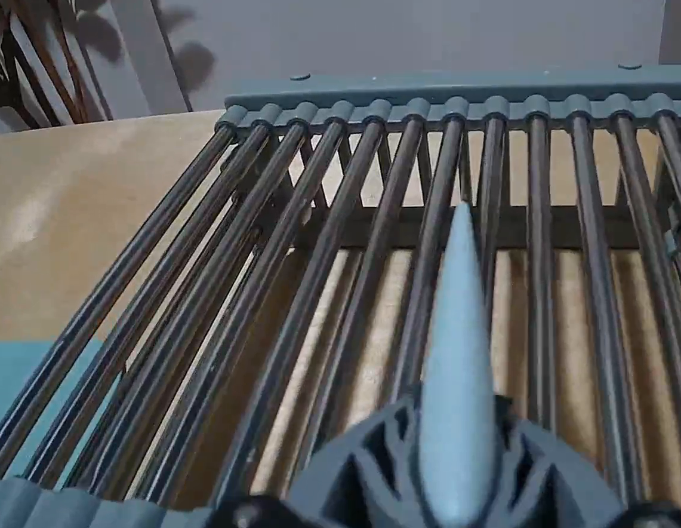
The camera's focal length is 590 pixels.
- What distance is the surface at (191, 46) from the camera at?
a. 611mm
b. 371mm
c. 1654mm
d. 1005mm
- c
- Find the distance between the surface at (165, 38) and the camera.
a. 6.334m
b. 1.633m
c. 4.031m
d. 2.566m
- b
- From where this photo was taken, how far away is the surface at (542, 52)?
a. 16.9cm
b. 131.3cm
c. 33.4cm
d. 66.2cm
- b
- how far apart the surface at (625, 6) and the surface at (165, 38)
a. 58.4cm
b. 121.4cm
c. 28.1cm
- b
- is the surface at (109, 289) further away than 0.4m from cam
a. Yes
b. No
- b
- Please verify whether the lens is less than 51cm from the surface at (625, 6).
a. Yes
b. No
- b
